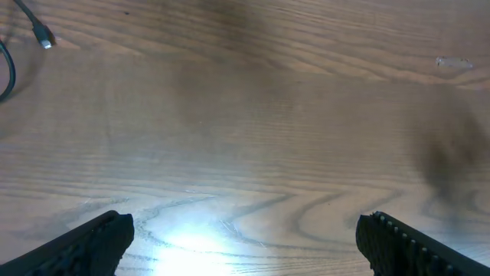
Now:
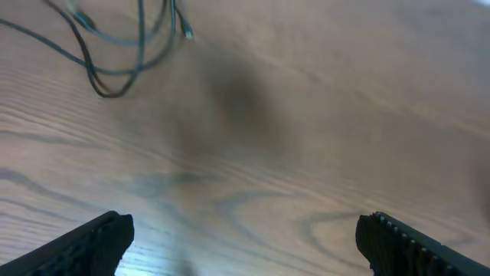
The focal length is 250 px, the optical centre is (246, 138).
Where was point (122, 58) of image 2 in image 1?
out of view
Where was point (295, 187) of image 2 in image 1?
[213, 188]
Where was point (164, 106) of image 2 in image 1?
[47, 138]
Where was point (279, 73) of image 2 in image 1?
[177, 64]
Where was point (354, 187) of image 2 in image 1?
[277, 173]
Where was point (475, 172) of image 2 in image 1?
[409, 124]
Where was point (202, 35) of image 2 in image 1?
[70, 37]
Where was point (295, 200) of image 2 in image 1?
[215, 201]
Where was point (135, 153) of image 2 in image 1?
[28, 197]
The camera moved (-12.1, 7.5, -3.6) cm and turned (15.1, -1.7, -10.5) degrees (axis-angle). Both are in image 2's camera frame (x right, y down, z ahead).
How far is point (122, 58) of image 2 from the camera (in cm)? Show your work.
Same point in image 1: out of view, so can't triangulate
Estimated depth ≈ 33.1 cm
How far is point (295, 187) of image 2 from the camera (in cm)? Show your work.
Same point in image 1: (213, 188)
Lens distortion: small
Corrected for the turn = (213, 188) rotated by (-15.1, 1.7, 10.5) degrees = (202, 254)
Disparity in x = 202 − 295 = -93 px
Pixels from centre = 202 − 246 = -44 px
Depth = (focal length × move right − pixels from centre × move ahead) / disparity = (250 × (-12.1) − (-44) × (-3.6)) / (-93) = (-3025 − 158.4) / (-93) = -3183.4 / (-93) = 34.2 cm
